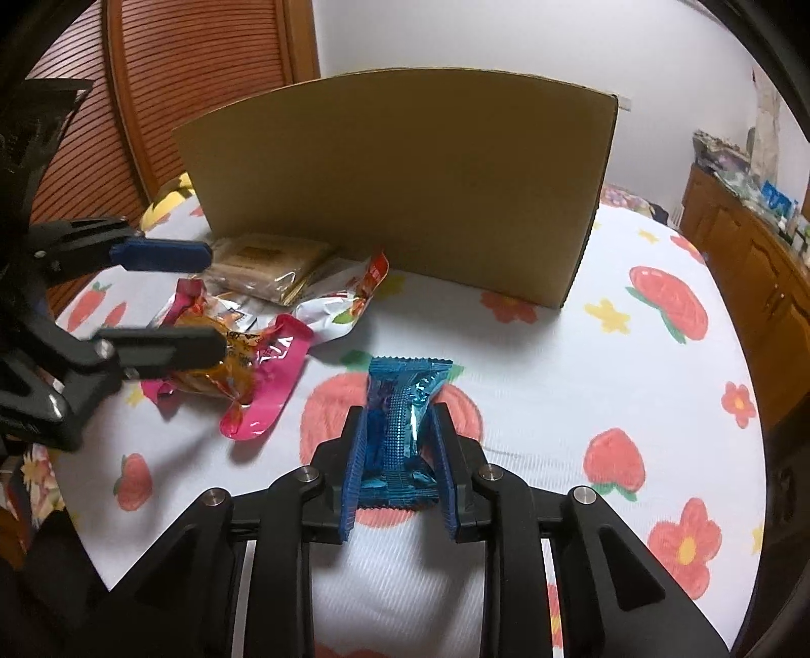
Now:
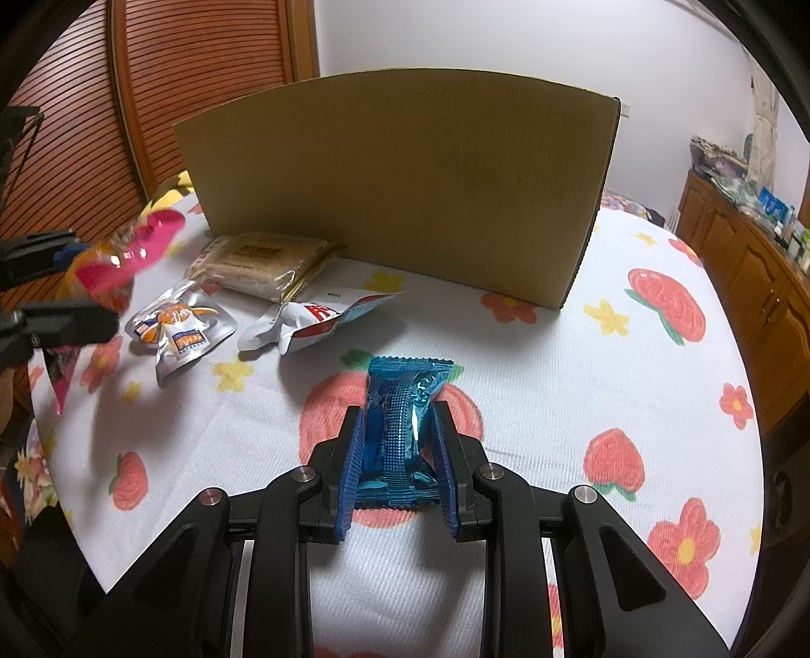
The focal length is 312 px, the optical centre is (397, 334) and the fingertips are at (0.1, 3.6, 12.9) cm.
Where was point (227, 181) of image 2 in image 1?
[226, 184]
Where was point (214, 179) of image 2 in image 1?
[215, 181]
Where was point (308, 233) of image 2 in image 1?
[309, 235]
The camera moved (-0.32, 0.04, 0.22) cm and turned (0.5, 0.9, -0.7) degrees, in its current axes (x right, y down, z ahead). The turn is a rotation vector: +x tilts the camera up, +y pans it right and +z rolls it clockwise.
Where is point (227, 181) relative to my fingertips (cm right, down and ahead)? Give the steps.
Match in image 1: (226, 184)
Lens distortion: too large to triangulate
Depth by eye ≈ 19.1 cm
Right of the camera ≈ -12.9 cm
Down from the camera ≈ -11.7 cm
Offset = (right, down, depth) − fingertips = (-12.9, -11.7, 19.1) − (0.1, 3.6, 12.9) = (-13.0, -15.3, 6.2) cm
Would the fingertips close on that exact spot? no
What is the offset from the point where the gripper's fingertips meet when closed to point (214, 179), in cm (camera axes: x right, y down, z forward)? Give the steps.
Match in image 1: (215, 181)
Lens distortion: too large to triangulate
Depth by eye ≈ 19.5 cm
Right of the camera ≈ -14.5 cm
Down from the camera ≈ -12.4 cm
Offset = (right, down, depth) − fingertips = (-14.5, -12.4, 19.5) − (0.1, 3.6, 12.9) = (-14.6, -16.0, 6.6) cm
Would the fingertips close on that exact spot? no
